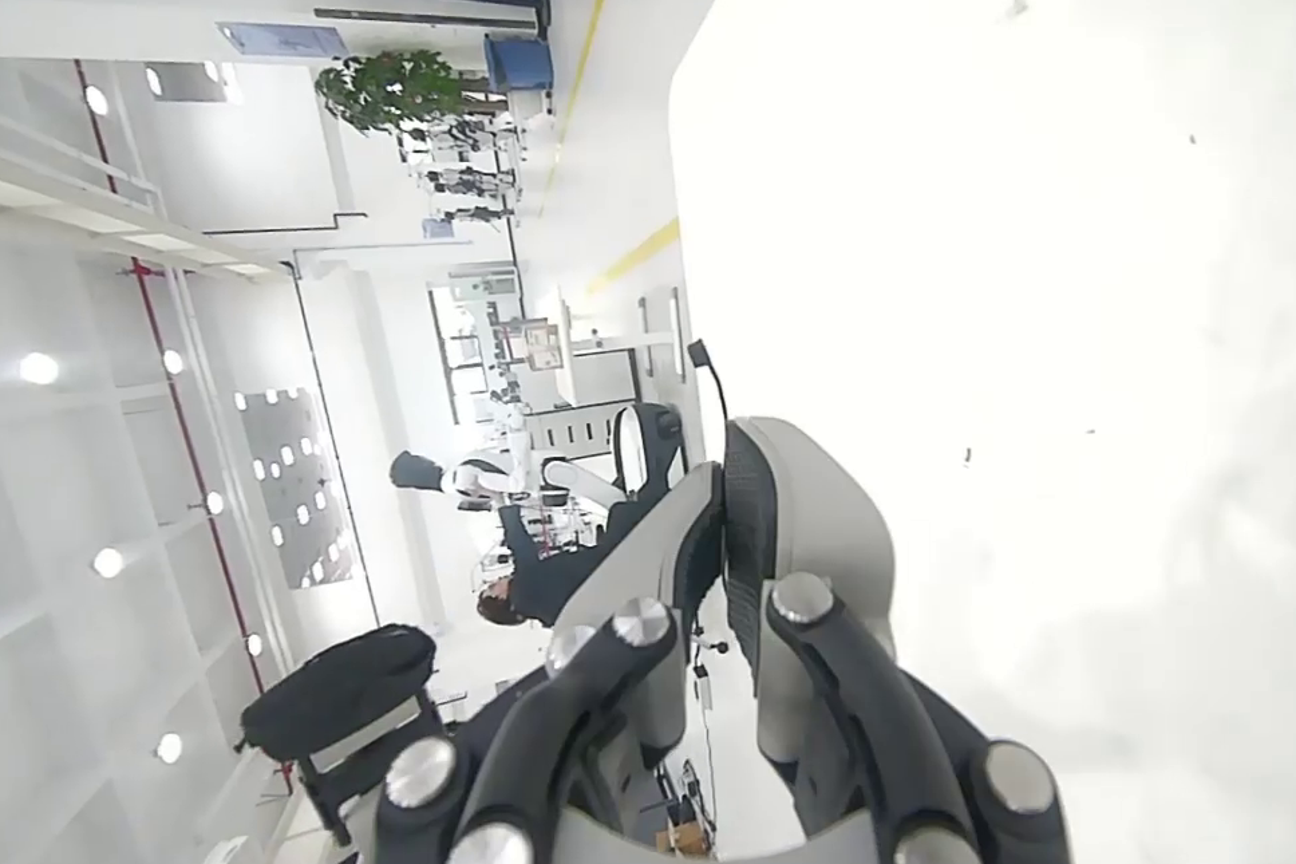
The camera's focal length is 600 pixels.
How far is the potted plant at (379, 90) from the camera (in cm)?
460.9
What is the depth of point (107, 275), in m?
5.235
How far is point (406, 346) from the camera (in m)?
6.191
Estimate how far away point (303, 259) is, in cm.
602.1
